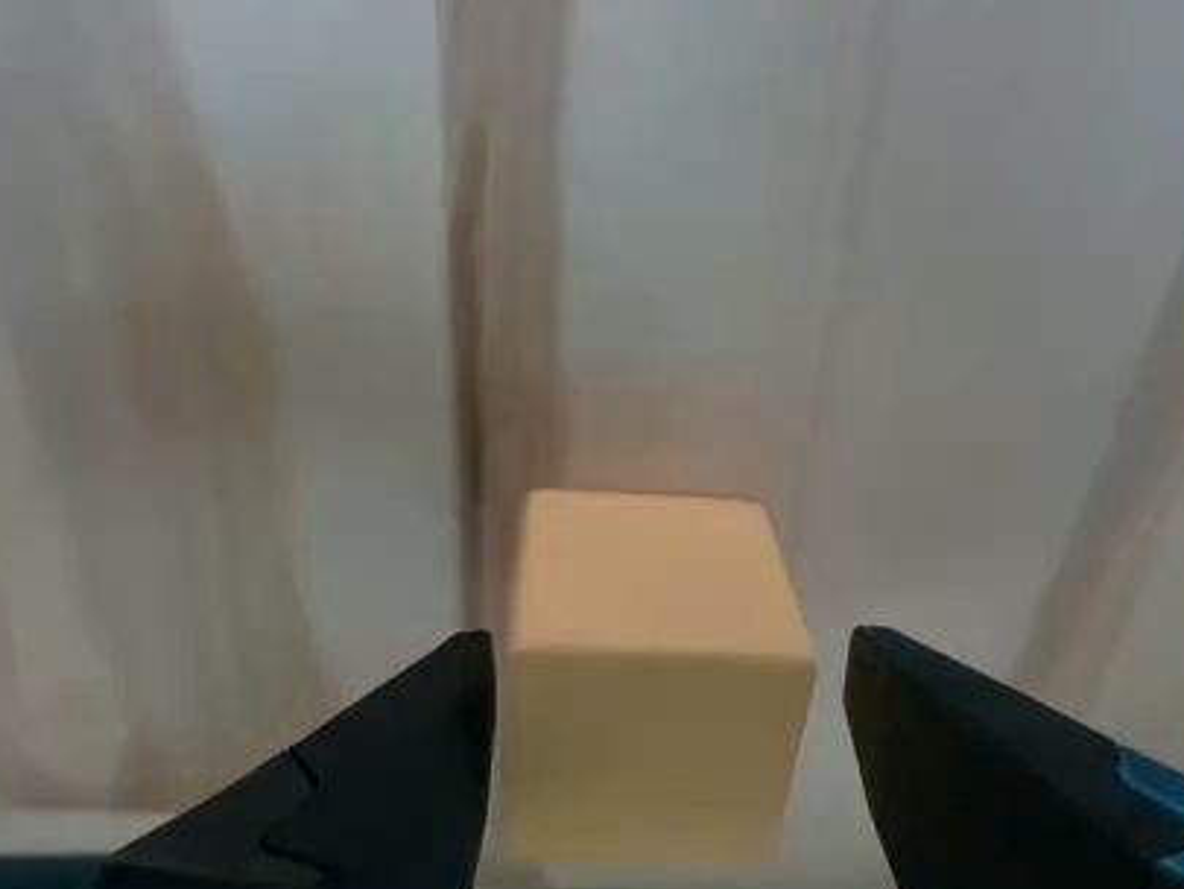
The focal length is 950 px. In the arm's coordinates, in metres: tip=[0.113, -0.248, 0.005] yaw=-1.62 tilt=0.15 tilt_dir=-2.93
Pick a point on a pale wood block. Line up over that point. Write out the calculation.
Pale wood block: pixel (662, 647)
Going straight down, the gripper lands at: (669, 675)
Gap right in the image ≈ -0.002 m
Gap up in the image ≈ 0.012 m
Image right, in the arm's axes = (cos(yaw), sin(yaw)) = (cos(-1.62), sin(-1.62)) = (-0.049, -0.999)
Image up, in the arm's axes = (-sin(yaw), cos(yaw)) = (0.999, -0.049)
Move = gap right × image right + gap up × image up = -0.002 × (-0.049, -0.999) + 0.012 × (0.999, -0.049) = (0.012, 0.001) m
New position = tip + move = (0.113, -0.248) + (0.012, 0.001) = (0.125, -0.247) m
Length of the move = √(0.012² + 0.001²) = 0.012 m
Already lined up (within 0.02 m)? 0.012 < 0.02, so yes
